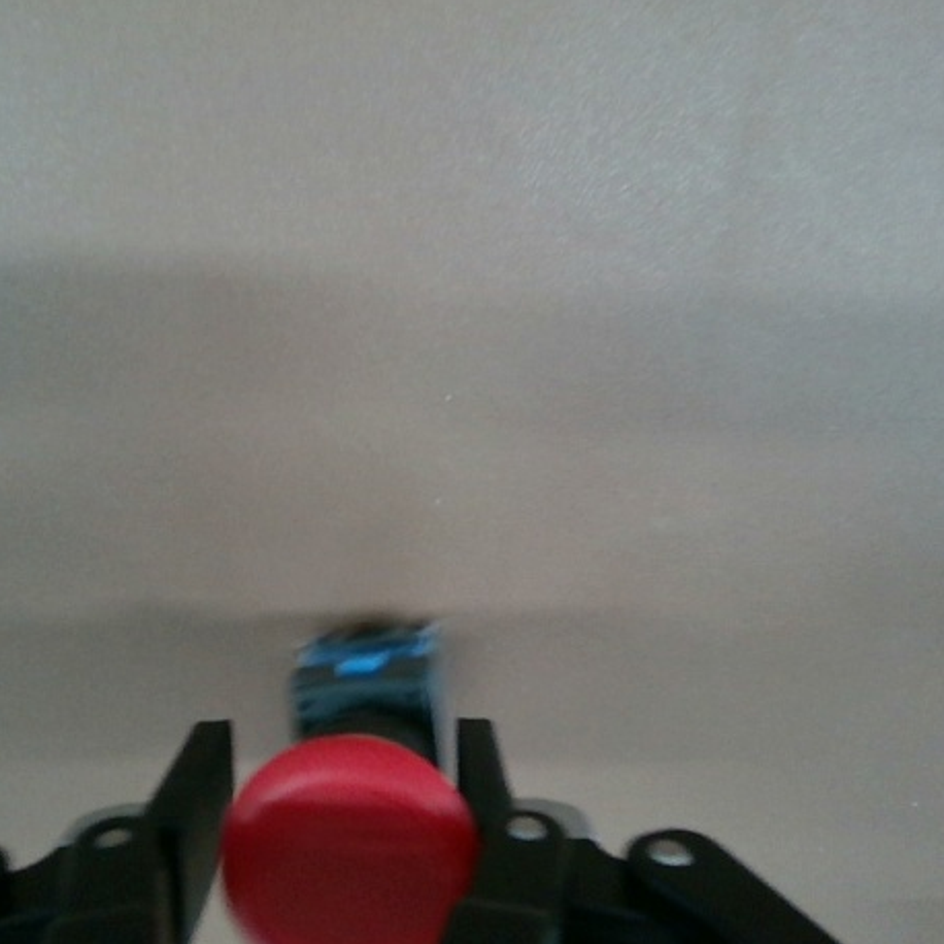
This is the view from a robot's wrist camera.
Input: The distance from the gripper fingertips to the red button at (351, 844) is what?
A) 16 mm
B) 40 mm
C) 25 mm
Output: B
